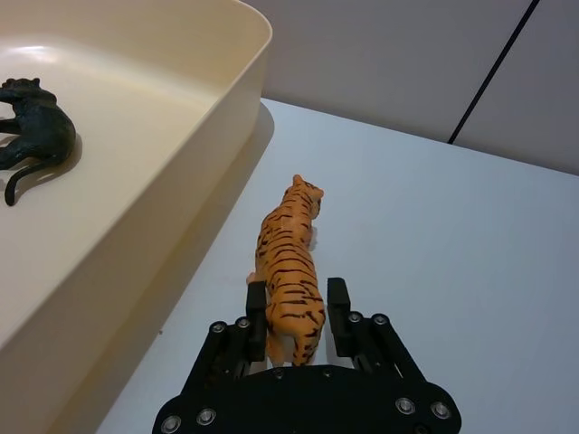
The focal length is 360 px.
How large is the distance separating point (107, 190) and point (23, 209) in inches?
1.84

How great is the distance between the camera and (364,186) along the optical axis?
0.267 metres

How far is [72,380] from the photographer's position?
0.142 m

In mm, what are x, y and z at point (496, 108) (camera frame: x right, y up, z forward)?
(167, 88, 284)

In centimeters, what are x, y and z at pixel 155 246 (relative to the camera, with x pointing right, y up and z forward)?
(-6.3, -1.4, 16.9)

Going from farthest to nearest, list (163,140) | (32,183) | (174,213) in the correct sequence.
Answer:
(163,140) > (32,183) > (174,213)

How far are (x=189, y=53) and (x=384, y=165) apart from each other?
0.581 feet

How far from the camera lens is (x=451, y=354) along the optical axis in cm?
19.6

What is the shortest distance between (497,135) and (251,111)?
0.701 feet

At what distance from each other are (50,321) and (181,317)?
85mm

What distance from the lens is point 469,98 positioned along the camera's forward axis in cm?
28.3

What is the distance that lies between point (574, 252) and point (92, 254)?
30.7 cm

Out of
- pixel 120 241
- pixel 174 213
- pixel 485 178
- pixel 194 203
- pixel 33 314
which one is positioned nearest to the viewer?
pixel 33 314

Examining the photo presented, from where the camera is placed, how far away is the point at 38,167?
214 millimetres

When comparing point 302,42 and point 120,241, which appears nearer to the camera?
point 120,241

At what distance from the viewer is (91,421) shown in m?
0.157

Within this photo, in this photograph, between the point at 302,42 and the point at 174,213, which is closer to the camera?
the point at 174,213

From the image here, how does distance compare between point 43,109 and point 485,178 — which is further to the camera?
point 485,178

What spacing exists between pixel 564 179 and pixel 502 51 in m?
0.134

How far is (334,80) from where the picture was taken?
297 millimetres

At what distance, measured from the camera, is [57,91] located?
27.7cm

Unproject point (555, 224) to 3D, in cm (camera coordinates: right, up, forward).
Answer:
(20.8, -0.6, 27.4)

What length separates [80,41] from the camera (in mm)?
296
